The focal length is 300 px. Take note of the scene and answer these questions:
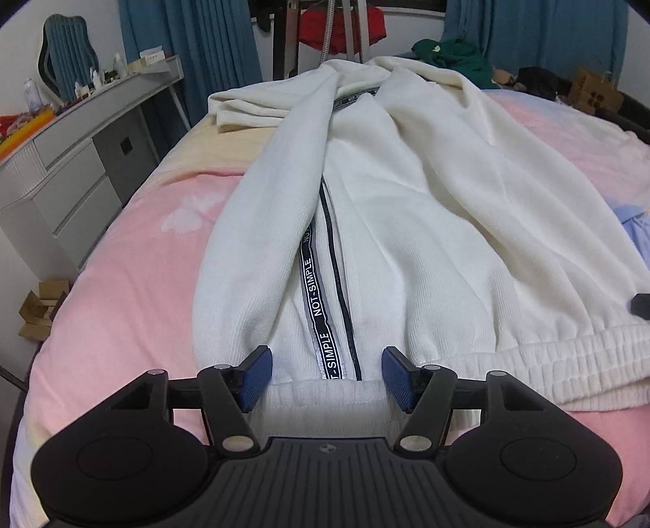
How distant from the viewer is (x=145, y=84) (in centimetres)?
107.0

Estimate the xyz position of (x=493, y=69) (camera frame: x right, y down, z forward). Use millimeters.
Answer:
(902, -1154, 1149)

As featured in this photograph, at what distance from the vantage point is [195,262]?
23.7 centimetres

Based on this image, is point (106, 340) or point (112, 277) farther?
point (112, 277)

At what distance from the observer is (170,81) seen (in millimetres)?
1258

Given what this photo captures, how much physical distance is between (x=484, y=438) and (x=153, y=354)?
201mm

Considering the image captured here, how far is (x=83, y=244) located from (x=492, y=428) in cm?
125.9

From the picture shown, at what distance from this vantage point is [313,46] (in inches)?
42.94

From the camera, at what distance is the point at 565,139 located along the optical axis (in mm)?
384

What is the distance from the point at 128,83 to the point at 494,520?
5.337ft

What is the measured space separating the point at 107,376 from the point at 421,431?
210mm

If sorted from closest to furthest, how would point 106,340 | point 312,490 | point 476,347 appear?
point 312,490 < point 476,347 < point 106,340

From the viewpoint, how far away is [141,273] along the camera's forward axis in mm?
236

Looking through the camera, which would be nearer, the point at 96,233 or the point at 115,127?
the point at 96,233

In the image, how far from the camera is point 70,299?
228mm

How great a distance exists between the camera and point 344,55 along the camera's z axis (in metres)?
1.178

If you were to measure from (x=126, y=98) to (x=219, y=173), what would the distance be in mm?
1230

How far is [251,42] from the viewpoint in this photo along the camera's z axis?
1.319 m

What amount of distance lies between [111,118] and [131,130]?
2.454ft

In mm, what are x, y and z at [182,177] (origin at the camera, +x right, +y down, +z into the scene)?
(-181, -134, 340)

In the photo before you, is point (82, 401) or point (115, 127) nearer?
point (82, 401)

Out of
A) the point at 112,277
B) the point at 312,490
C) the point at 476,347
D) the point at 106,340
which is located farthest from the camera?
the point at 112,277

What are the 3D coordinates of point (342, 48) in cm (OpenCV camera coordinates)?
(7.6, -106.2, 107.7)
